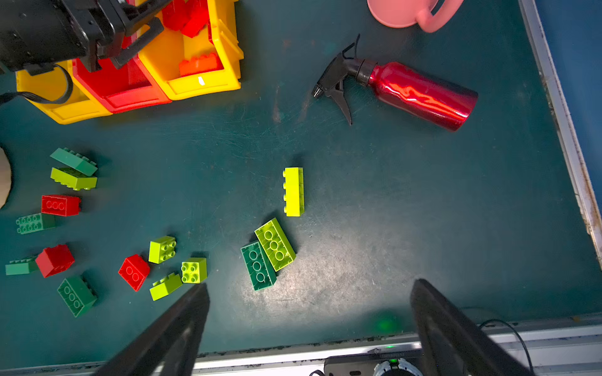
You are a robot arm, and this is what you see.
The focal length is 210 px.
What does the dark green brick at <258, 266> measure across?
Approx. 3.8 cm.

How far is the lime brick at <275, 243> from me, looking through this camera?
Approx. 31.6 cm.

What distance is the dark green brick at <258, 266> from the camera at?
Approx. 32.0 cm.

